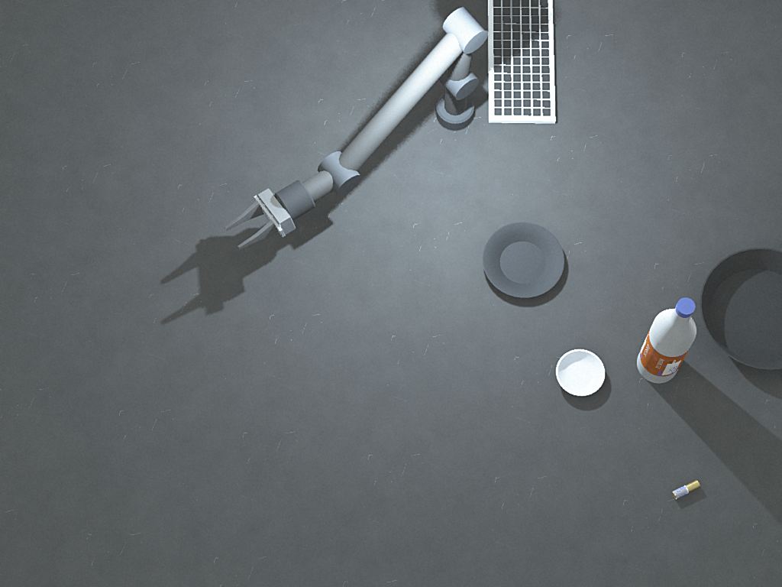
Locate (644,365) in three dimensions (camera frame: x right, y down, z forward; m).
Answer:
(0.459, 0.131, 2.692)

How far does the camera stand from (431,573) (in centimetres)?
260.6

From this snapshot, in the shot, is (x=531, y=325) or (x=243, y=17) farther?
(x=243, y=17)

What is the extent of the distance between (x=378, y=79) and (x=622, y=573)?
1.076 m

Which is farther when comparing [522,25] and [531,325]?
[522,25]

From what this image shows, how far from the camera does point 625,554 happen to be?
261.5cm

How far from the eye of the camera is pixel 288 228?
2701 mm

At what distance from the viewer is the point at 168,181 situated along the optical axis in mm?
2886

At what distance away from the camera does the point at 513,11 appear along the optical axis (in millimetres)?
2996

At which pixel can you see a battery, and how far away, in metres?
(686, 489), 2.642 metres

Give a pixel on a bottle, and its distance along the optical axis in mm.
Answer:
[667,342], 2547 mm

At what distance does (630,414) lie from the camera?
2707 mm

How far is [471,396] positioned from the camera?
107.19 inches

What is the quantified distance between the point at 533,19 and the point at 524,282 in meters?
0.565

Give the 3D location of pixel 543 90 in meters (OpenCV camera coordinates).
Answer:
(0.301, -0.401, 2.934)

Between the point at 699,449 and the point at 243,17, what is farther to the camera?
the point at 243,17

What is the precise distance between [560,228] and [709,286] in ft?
0.985

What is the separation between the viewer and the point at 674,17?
9.867ft

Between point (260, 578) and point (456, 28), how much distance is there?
1029 mm
